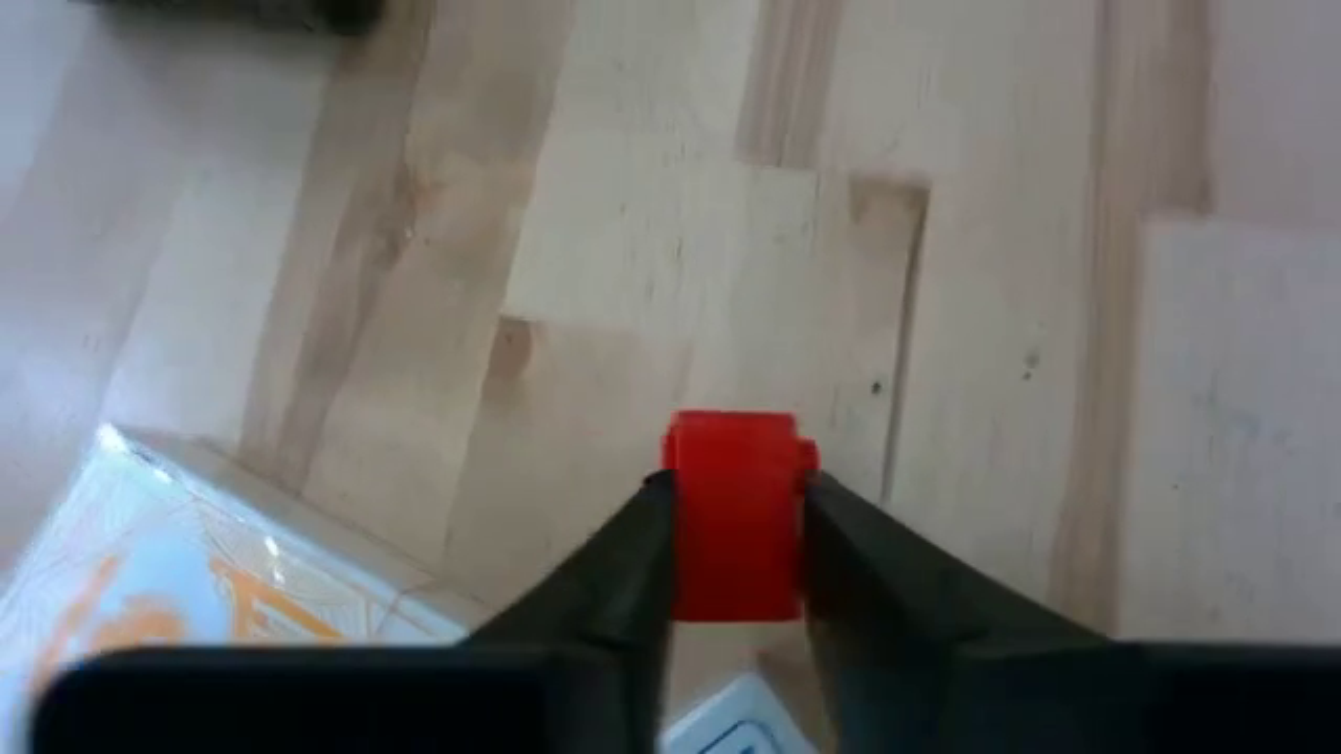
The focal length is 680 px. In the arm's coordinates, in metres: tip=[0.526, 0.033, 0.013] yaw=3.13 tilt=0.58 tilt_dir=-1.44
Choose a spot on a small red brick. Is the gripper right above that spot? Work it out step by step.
Small red brick: pixel (738, 514)
Going straight down, the gripper lands at: (739, 501)
Gap right in the image ≈ 0.000 m
Gap up in the image ≈ -0.002 m
Image right, in the arm's axes = (cos(yaw), sin(yaw)) = (cos(3.13), sin(3.13)) = (-1.000, 0.012)
Image up, in the arm's axes = (-sin(yaw), cos(yaw)) = (-0.012, -1.000)
Move = gap right × image right + gap up × image up = 0.000 × (-1.000, 0.012) + (-0.002) × (-0.012, -1.000) = (0.000, 0.002) m
Target = tip + move = (0.526, 0.033) + (0.000, 0.002) = (0.526, 0.035) m
Length of the move = √(0.000² + 0.002²) = 0.002 m
Lined up (within 0.02 m)? 0.002 < 0.02, so yes
